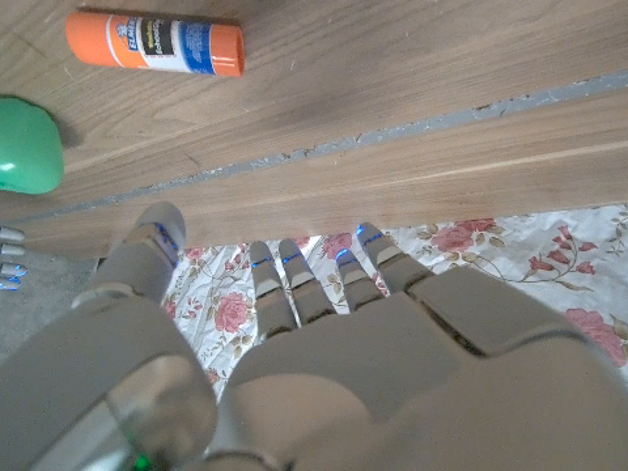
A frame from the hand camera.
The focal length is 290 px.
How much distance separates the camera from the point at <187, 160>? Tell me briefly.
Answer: Its depth is about 35.0cm.
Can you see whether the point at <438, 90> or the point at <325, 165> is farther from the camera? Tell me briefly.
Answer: That would be the point at <325, 165>.
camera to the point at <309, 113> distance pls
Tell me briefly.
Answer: Roughly 26.8cm.
